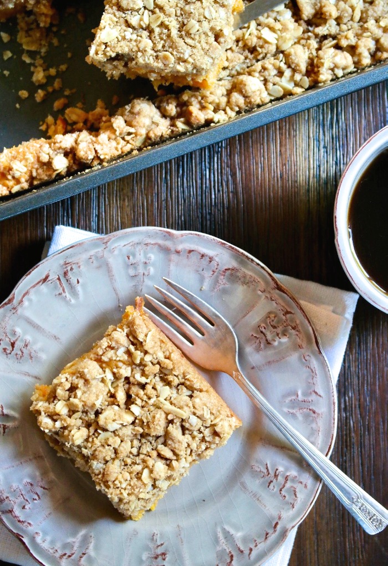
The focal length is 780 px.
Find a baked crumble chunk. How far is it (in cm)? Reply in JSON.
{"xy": [133, 413], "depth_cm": 39.3}
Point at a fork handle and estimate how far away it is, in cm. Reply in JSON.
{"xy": [323, 467], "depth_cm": 40.1}
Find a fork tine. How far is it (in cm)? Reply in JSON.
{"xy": [195, 302], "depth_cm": 40.8}
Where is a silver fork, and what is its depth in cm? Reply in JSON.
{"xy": [225, 359], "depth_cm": 41.1}
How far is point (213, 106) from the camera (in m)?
0.417
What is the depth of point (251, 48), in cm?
42.2
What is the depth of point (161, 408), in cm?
39.5
